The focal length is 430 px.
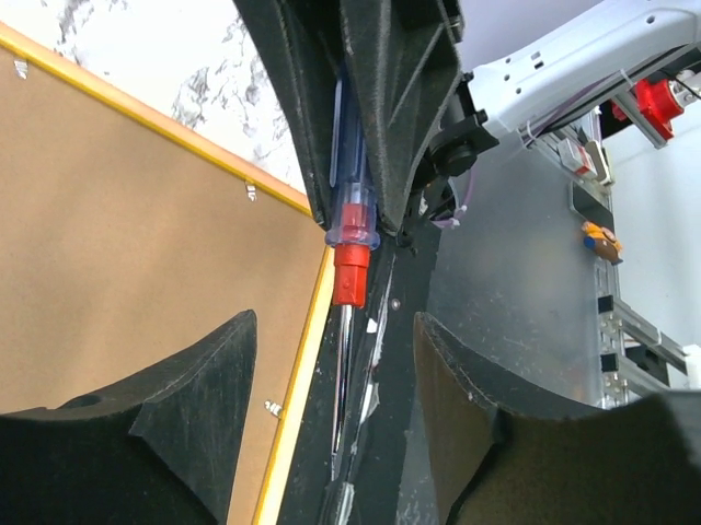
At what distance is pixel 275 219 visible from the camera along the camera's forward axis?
42.5 centimetres

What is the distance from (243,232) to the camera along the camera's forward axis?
40.2 centimetres

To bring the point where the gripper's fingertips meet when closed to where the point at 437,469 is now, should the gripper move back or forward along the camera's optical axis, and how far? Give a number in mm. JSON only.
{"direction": "back", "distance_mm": 42}

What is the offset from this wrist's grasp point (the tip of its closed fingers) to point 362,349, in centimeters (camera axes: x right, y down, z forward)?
(1.5, 6.6, 29.9)

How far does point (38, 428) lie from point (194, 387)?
44mm

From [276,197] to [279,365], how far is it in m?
0.166

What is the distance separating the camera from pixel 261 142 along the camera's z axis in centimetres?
45.6

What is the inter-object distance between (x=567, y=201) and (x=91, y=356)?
811mm

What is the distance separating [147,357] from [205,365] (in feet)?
0.861

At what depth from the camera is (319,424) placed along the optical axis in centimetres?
39.6

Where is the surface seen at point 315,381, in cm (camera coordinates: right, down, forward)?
(-3.6, 10.8, 40.8)

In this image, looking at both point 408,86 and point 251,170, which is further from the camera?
point 251,170

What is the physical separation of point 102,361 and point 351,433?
0.226 m

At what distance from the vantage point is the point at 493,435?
2.51 inches

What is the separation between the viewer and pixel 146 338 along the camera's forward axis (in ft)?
1.074

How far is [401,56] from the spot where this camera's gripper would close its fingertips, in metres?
0.102

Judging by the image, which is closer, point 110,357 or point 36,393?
point 36,393

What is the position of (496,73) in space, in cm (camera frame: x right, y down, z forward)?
(13.9, -18.9, 41.6)

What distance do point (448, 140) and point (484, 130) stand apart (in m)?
0.037

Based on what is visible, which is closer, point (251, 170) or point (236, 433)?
point (236, 433)

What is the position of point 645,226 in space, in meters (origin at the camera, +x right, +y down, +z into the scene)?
(1.600, -0.225, 2.333)

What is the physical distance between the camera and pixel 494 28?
668 mm

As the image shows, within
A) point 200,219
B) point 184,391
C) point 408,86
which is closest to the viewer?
point 184,391

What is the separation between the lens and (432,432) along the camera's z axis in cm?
11.2

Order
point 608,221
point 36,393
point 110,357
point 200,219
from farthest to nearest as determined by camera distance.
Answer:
1. point 608,221
2. point 200,219
3. point 110,357
4. point 36,393

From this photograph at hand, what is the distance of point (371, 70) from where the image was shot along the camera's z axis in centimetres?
13.8

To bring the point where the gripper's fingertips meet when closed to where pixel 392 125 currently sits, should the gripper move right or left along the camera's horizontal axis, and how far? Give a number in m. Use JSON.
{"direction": "right", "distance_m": 0.021}
